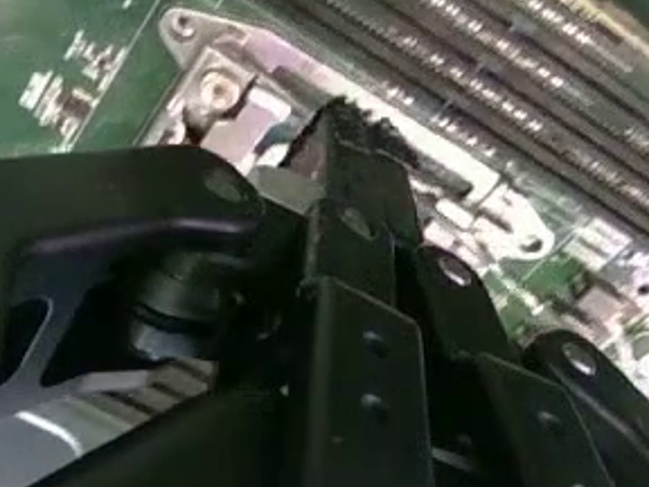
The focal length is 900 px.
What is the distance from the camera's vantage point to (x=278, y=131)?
18.9 cm

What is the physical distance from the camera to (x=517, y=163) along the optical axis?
0.20 meters

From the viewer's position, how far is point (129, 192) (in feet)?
0.33

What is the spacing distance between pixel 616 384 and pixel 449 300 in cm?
2.4

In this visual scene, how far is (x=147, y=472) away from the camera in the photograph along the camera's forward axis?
7.3 cm

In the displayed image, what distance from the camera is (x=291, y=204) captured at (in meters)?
0.13

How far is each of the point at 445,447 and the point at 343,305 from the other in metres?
0.02

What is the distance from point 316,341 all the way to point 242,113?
104mm

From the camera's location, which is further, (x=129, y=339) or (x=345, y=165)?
(x=345, y=165)

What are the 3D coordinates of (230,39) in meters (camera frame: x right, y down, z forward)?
(-0.019, -0.042, 0.181)

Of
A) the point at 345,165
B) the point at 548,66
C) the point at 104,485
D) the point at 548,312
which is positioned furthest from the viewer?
the point at 548,312

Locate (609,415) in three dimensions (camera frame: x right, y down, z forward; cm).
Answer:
(3.4, 2.1, 11.0)

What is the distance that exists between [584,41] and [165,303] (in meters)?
0.11

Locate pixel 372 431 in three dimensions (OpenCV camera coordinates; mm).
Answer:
(4, 17, 80)

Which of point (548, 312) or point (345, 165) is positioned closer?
point (345, 165)

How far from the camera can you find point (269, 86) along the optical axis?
0.18 meters

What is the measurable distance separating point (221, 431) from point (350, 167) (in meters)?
0.07

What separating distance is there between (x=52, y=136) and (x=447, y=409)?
5.06 inches

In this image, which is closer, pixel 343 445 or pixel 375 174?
pixel 343 445

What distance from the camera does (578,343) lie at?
0.403 ft

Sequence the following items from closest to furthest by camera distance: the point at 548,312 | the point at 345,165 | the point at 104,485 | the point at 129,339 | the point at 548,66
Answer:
the point at 104,485 < the point at 129,339 < the point at 345,165 < the point at 548,66 < the point at 548,312

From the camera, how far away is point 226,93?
0.18 m

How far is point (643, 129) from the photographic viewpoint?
19.0 cm
